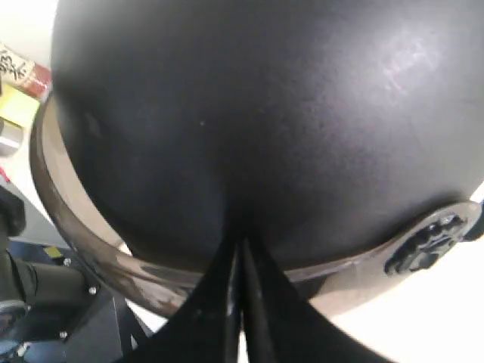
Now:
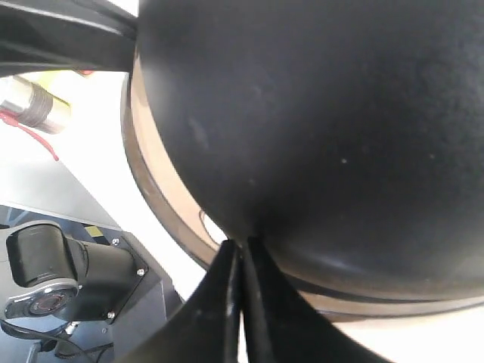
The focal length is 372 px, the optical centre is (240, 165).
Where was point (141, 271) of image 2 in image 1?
[93, 290]
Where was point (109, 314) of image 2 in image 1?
[61, 334]
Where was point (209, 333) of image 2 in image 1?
on the gripper
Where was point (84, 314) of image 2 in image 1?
[35, 335]
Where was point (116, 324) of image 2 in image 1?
[68, 343]
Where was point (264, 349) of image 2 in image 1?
on the gripper
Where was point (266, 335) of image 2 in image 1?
on the gripper
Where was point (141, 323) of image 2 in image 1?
[93, 340]
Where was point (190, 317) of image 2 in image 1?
on the gripper
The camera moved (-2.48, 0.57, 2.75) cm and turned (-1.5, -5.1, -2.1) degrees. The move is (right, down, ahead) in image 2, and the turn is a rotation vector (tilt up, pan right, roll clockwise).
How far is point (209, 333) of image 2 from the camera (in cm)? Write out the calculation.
Match in image 1: it moves with the camera, so can't triangulate
Estimated depth ≈ 6.8 cm
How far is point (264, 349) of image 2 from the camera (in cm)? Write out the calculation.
Match in image 1: it moves with the camera, so can't triangulate
Estimated depth ≈ 6.4 cm
